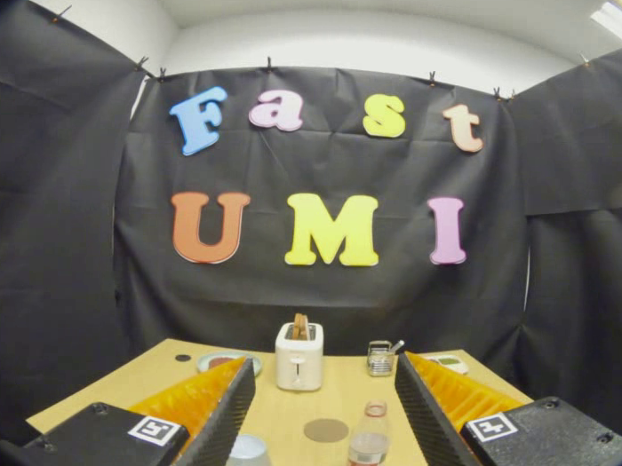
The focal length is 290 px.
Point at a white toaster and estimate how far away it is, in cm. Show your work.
Pixel: (299, 354)
Edge pixels: (275, 356), (322, 356)
Size in the image = 322 - 275 = 47 px
Actual size ≈ 11.1 cm
Depth = focal length * actual size / size in the image = 290 * 11.1 / 47 = 68.5 cm
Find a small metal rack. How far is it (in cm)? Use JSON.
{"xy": [380, 357], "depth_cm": 75.9}
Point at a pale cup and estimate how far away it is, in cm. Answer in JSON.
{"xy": [249, 458], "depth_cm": 30.1}
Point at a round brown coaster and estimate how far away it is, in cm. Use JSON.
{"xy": [326, 430], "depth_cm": 47.2}
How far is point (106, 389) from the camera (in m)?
0.482
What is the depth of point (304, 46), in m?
1.155
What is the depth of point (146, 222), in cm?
101.1
